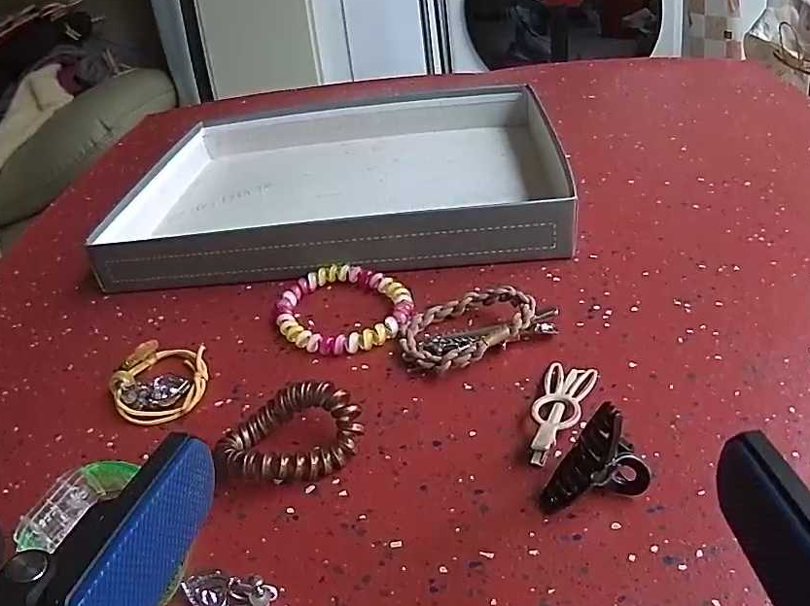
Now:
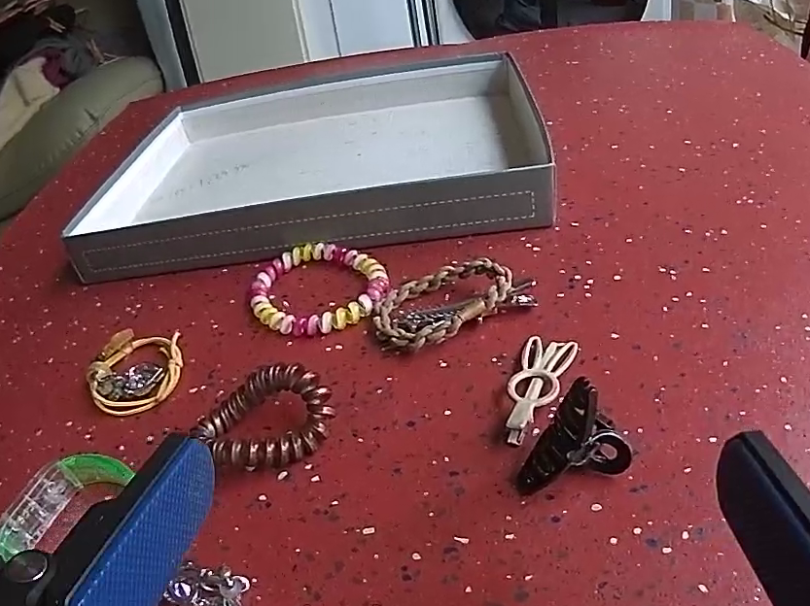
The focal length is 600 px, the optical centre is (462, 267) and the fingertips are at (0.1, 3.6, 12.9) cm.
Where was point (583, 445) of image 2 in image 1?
[605, 466]
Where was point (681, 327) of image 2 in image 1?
[695, 358]
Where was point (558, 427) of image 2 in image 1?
[582, 450]
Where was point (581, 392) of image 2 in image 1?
[606, 417]
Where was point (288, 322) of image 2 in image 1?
[314, 341]
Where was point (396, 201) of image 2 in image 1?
[421, 227]
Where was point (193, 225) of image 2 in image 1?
[217, 241]
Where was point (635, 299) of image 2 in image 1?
[651, 330]
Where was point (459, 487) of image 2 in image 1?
[484, 504]
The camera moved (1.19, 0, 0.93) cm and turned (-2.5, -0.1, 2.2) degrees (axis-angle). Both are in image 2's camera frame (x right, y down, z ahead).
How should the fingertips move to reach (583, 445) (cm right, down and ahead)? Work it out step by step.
Match in image 1: (605, 466)
Lens distortion: too large to triangulate
Depth by eye ~ 18.0 cm
Right of the camera ~ 3.8 cm
Down from the camera ~ 5.6 cm
Offset = (right, down, depth) - fingertips = (3.8, 5.6, 18.0) - (0.1, 3.6, 12.9) = (3.7, 2.0, 5.1) cm
If I closed now, would that point be between the fingertips? no
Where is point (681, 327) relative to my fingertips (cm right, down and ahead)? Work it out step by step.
Match in image 1: (695, 358)
Lens distortion: too large to triangulate
Depth by eye ~ 24.2 cm
Right of the camera ~ 9.3 cm
Down from the camera ~ 2.5 cm
Offset = (right, down, depth) - fingertips = (9.3, 2.5, 24.2) - (0.1, 3.6, 12.9) = (9.2, -1.1, 11.3) cm
If I closed now, would that point be between the fingertips? no
